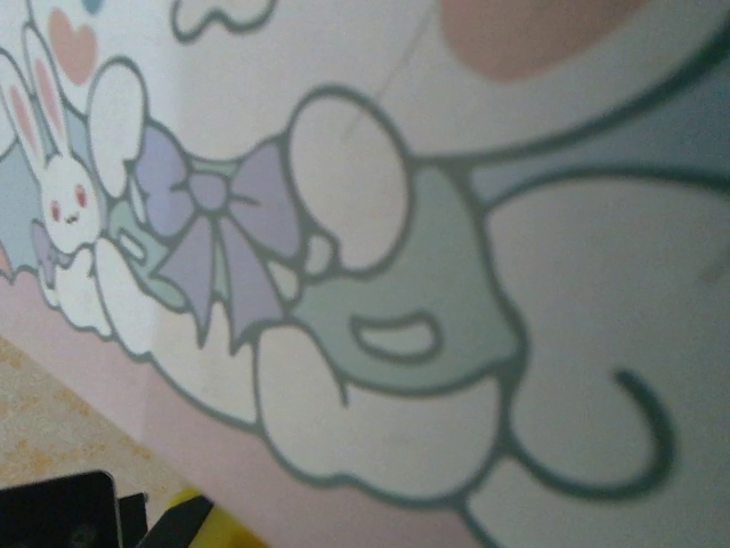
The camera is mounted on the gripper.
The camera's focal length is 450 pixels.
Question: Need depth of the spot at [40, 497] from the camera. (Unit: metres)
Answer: 0.153

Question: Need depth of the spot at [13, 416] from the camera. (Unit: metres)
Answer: 0.508

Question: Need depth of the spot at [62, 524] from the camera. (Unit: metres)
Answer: 0.153

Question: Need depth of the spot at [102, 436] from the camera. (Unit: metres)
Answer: 0.546

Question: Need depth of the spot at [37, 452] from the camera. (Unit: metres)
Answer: 0.509

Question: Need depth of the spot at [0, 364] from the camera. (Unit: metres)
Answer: 0.517

